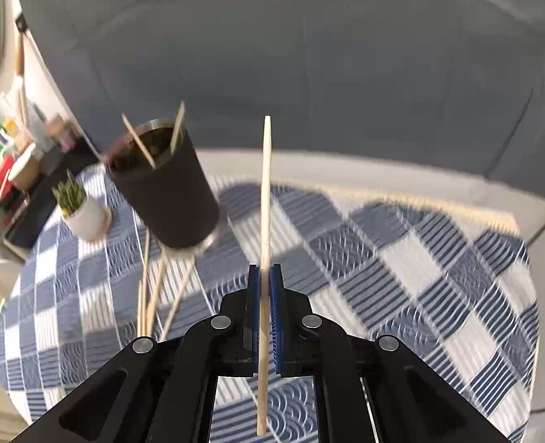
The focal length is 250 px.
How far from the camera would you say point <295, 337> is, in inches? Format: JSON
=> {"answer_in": 3.0}
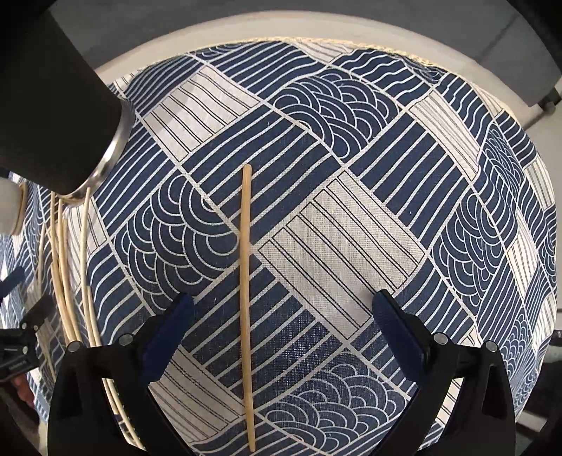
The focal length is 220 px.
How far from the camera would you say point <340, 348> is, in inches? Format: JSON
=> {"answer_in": 4.1}
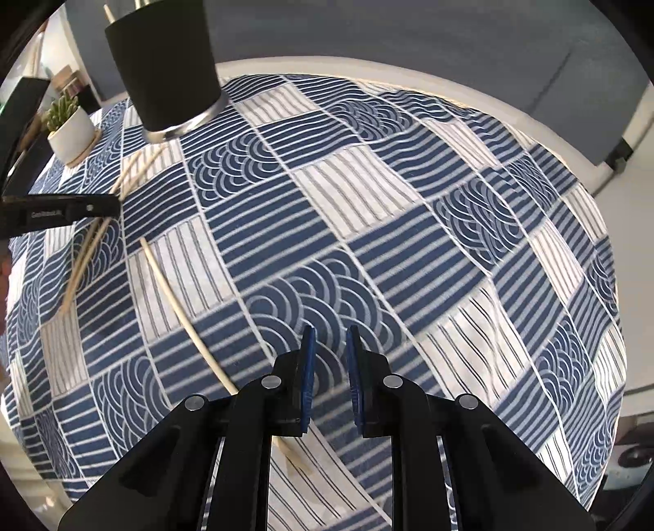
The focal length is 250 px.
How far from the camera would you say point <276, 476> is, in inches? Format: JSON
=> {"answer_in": 4.0}
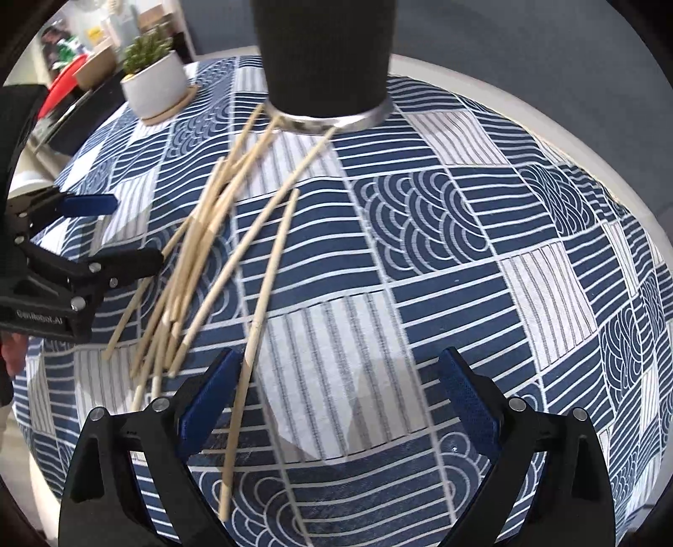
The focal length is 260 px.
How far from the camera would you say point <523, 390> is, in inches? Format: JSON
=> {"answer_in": 4.1}
